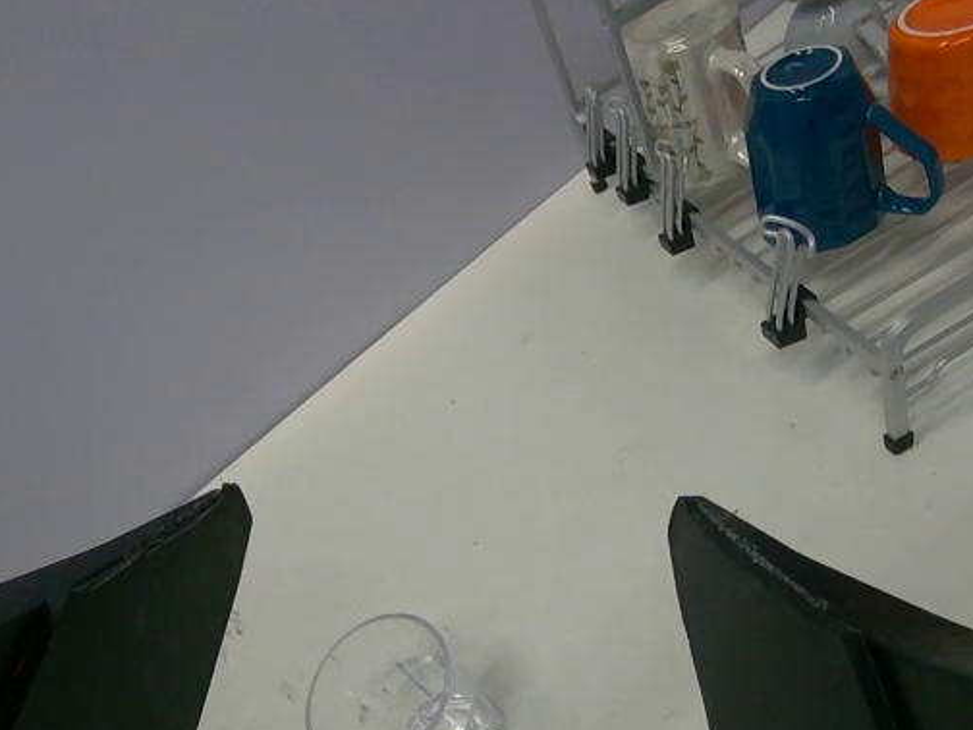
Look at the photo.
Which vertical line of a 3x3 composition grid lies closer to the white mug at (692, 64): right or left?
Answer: Right.
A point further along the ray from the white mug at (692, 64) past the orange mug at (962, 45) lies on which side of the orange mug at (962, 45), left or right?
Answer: Right.
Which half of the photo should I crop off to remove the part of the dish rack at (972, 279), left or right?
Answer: Right.
